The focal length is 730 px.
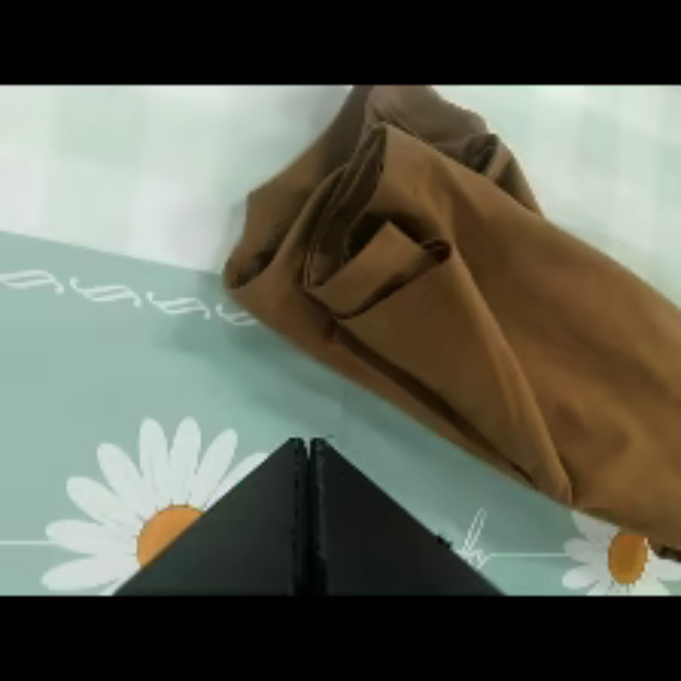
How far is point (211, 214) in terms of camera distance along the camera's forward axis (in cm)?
35.2

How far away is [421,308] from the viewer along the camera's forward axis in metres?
0.341

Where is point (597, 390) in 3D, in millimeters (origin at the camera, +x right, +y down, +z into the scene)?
(149, 20, 388)

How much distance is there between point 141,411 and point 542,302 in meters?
0.207

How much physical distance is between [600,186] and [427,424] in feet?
0.695

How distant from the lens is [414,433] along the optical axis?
0.406 m

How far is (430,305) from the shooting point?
0.339 metres

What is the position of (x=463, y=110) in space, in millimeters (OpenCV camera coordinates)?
(80, -133, 402)

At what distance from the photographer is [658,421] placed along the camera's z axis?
1.276 feet

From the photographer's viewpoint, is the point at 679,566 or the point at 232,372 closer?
the point at 232,372

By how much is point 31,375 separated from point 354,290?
0.148 metres

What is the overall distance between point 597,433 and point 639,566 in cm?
15.8

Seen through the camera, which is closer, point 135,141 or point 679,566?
point 135,141

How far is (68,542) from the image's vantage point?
0.317 meters

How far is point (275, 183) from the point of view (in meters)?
0.365

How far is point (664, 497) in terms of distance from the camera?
0.392m

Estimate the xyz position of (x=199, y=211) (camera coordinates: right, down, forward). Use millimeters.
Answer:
(-57, -68, 350)

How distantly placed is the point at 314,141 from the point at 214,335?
0.377ft

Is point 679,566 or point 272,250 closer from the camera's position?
point 272,250

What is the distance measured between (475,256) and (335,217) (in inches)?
2.96

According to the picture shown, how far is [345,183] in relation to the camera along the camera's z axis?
1.156 feet
